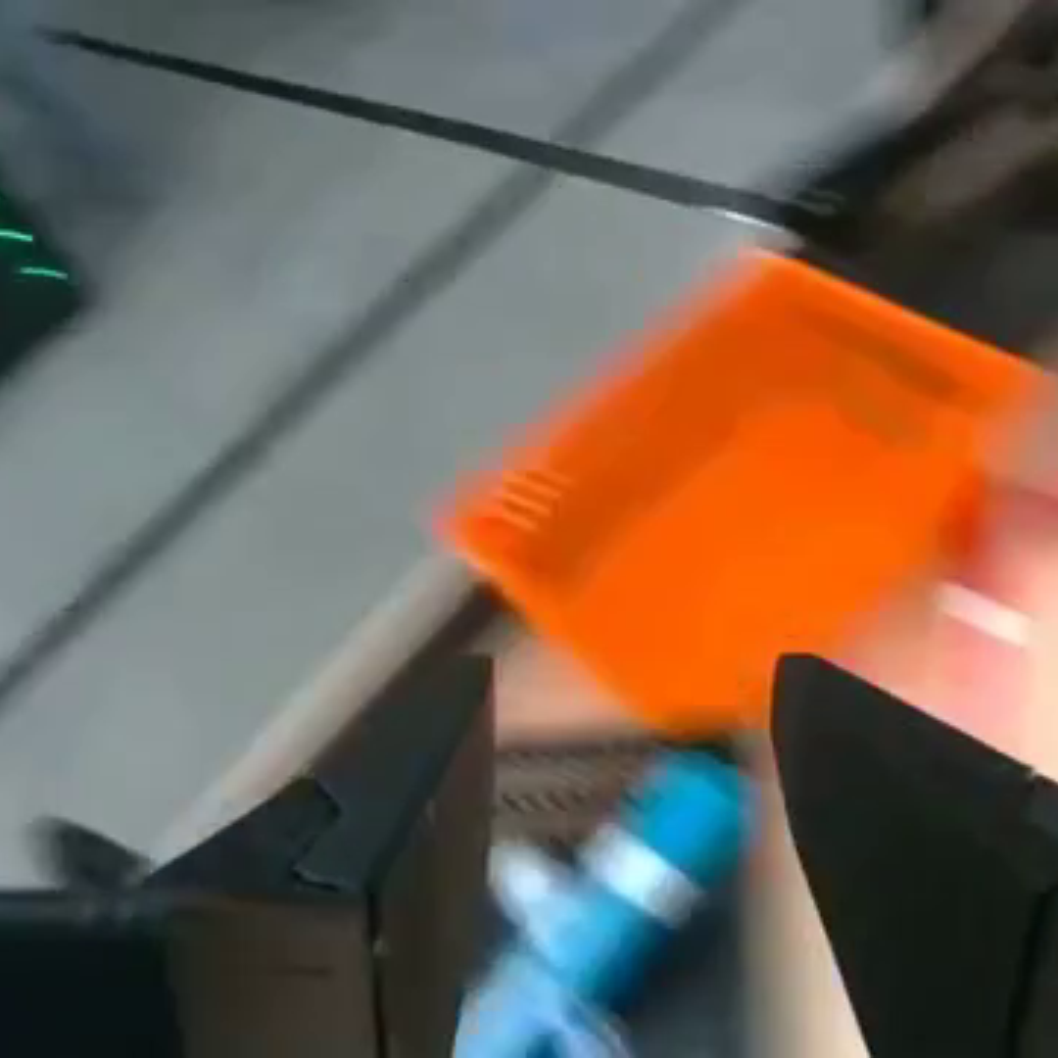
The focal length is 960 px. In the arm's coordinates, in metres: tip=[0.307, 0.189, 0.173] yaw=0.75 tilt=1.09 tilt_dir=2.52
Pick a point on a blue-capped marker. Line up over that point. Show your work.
Blue-capped marker: at (621, 880)
Spot straight below the gripper: (857, 1050)
Offset right in the picture ≈ -0.046 m
Offset up in the picture ≈ 0.034 m
Picture right, in the arm's axes = (cos(yaw), sin(yaw)) = (cos(0.75), sin(0.75)) = (0.732, 0.682)
Picture up, in the arm's axes = (-sin(yaw), cos(yaw)) = (-0.682, 0.732)
Move = offset right × picture right + offset up × picture up = -0.046 × (0.732, 0.682) + 0.034 × (-0.682, 0.732) = (-0.057, -0.006) m
New position = tip + move = (0.307, 0.189) + (-0.057, -0.006) = (0.250, 0.183) m
Distance to move = √((-0.057)² + (-0.006)²) = 0.057 m
Lined up before the move (within 0.02 m)? 0.057 ≥ 0.02, so no
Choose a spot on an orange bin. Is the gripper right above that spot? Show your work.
Orange bin: at (753, 515)
Spot straight below the gripper: (857, 1050)
Offset right in the picture ≈ -0.002 m
Offset up in the picture ≈ 0.170 m
Picture right, in the arm's axes = (cos(yaw), sin(yaw)) = (cos(0.75), sin(0.75)) = (0.732, 0.682)
Picture up, in the arm's axes = (-sin(yaw), cos(yaw)) = (-0.682, 0.732)
Move = offset right × picture right + offset up × picture up = -0.002 × (0.732, 0.682) + 0.170 × (-0.682, 0.732) = (-0.117, 0.123) m
New position = tip + move = (0.307, 0.189) + (-0.117, 0.123) = (0.190, 0.312) m
Distance to move = √((-0.117)² + 0.123²) = 0.170 m
Lined up (within 0.02 m)? 0.170 ≥ 0.02, so no
